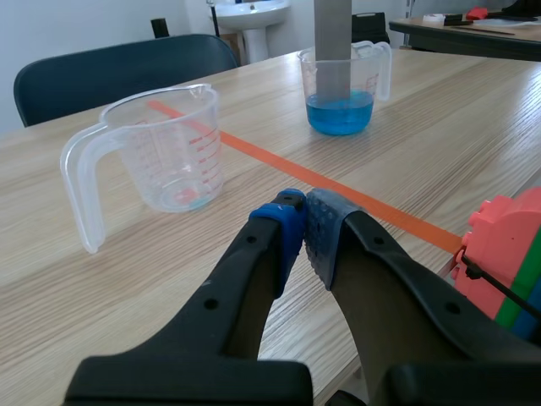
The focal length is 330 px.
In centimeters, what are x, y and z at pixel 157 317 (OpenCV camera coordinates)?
(-7.0, 6.5, 19.9)

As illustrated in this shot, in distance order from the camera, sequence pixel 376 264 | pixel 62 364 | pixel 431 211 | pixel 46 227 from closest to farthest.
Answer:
pixel 376 264, pixel 62 364, pixel 431 211, pixel 46 227

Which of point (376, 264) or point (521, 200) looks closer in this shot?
point (376, 264)

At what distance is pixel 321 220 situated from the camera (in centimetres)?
11.4

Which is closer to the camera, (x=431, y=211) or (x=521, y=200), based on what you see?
(x=521, y=200)

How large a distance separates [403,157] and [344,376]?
239mm

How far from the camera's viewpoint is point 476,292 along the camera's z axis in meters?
0.20

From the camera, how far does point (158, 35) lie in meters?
1.84

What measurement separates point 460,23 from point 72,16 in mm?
1986

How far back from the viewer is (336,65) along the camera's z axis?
0.33 metres

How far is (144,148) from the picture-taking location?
237mm

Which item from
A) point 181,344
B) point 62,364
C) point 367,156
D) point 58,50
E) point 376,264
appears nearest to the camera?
point 181,344

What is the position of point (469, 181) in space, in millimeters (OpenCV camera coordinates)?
(173, -24, 290)

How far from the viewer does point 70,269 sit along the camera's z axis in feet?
0.79

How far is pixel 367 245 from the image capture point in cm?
8.8

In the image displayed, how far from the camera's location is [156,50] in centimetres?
69.3

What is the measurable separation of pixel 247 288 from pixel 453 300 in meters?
0.04

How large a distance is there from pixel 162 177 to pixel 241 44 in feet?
8.50

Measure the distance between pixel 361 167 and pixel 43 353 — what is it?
0.29 meters

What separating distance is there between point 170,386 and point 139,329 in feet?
0.56

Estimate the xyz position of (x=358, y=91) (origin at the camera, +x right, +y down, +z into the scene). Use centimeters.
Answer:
(9.1, -12.5, 35.3)

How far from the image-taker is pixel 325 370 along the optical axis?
0.16 metres

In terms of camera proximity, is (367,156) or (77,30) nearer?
(367,156)
